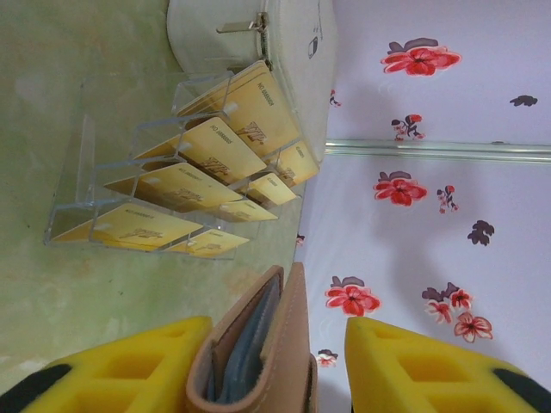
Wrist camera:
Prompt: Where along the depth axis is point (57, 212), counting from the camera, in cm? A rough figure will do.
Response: 19 cm, roughly.

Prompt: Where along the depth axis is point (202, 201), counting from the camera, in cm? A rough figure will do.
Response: 25 cm, roughly.

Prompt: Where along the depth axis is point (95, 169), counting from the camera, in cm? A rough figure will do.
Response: 19 cm, roughly.

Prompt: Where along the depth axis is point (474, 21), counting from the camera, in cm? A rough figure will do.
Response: 47 cm, roughly.

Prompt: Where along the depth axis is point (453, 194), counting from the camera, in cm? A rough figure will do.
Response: 76 cm, roughly.

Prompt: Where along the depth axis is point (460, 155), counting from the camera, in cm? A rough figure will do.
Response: 78 cm, roughly.

